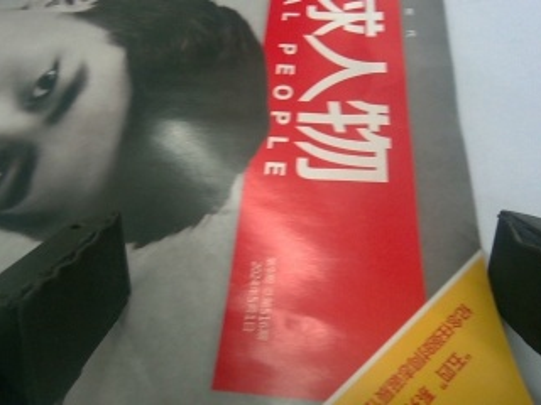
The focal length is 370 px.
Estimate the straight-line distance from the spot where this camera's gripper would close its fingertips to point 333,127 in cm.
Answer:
3.2

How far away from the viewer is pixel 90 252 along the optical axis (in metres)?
0.071

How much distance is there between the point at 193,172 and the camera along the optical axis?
0.366ft

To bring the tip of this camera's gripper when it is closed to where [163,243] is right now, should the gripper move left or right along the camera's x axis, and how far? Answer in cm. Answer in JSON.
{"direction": "left", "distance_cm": 4.0}

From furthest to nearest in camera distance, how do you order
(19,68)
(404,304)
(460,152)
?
(19,68) → (460,152) → (404,304)

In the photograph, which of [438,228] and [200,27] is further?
[200,27]

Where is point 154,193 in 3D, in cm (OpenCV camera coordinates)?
(-3.4, -0.3, 10.9)

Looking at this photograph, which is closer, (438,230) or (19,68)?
(438,230)

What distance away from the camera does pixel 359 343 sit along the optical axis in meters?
0.088

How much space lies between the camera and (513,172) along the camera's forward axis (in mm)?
109

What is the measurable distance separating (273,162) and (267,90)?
2.9 cm

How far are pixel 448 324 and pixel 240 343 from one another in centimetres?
5.0

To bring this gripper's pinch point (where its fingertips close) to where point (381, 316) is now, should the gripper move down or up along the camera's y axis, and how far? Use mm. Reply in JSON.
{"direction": "down", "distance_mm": 22}

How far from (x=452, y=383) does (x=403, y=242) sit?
0.115 ft

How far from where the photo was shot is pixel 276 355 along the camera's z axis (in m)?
0.088

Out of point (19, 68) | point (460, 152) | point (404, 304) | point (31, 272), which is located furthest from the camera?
point (19, 68)

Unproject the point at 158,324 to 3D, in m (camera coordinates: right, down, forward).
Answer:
(-0.029, 0.031, 0.094)

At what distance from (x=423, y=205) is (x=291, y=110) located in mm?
50

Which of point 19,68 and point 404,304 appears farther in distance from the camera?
point 19,68

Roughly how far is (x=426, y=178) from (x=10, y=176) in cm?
12.7

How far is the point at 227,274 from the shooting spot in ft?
0.322

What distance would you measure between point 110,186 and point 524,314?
109 mm

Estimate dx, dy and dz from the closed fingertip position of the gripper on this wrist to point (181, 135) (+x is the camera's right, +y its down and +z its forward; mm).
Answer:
(-38, -28, 5)

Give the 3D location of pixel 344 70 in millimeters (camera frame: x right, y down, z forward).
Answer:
(25, -46, 126)

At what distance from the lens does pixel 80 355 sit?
68 mm

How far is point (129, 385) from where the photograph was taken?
89 mm

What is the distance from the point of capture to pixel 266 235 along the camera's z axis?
0.102m
